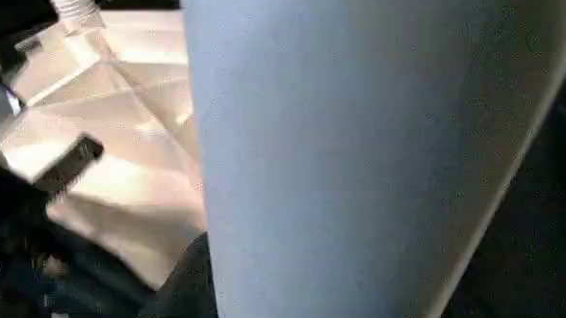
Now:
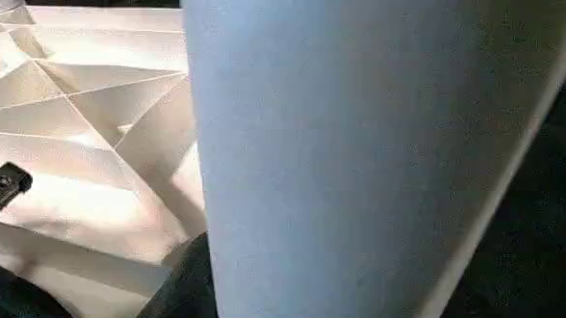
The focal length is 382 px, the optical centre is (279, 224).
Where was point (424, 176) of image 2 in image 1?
on the gripper
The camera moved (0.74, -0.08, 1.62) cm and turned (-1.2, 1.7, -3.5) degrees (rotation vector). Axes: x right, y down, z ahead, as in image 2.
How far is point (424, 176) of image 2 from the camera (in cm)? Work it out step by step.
Match in image 1: it moves with the camera, so can't triangulate
Estimated depth ≈ 4.4 cm
